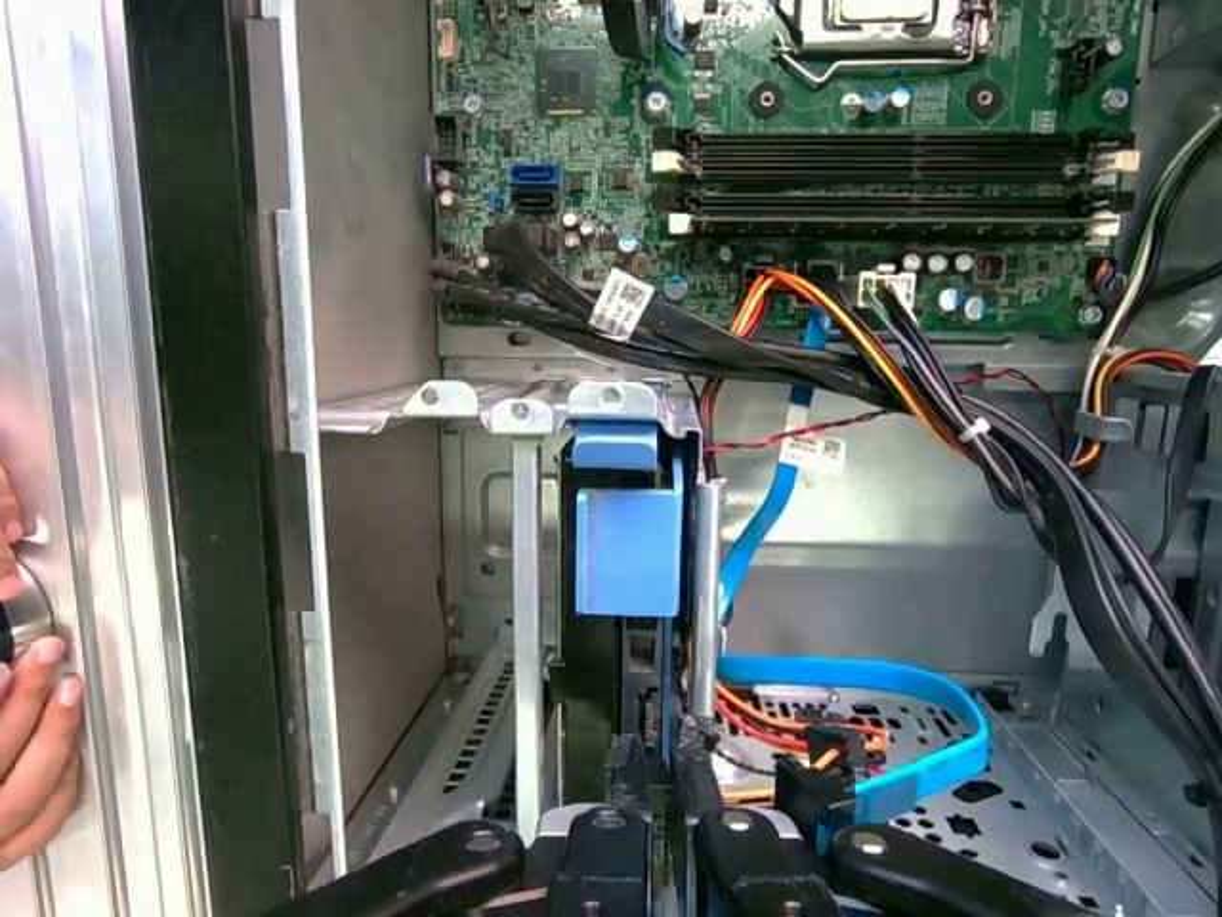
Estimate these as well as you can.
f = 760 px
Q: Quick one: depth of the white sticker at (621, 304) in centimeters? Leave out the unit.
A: 21.3
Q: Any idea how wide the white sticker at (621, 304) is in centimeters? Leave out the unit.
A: 1.3
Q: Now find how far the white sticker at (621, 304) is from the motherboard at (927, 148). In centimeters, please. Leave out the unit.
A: 13.2
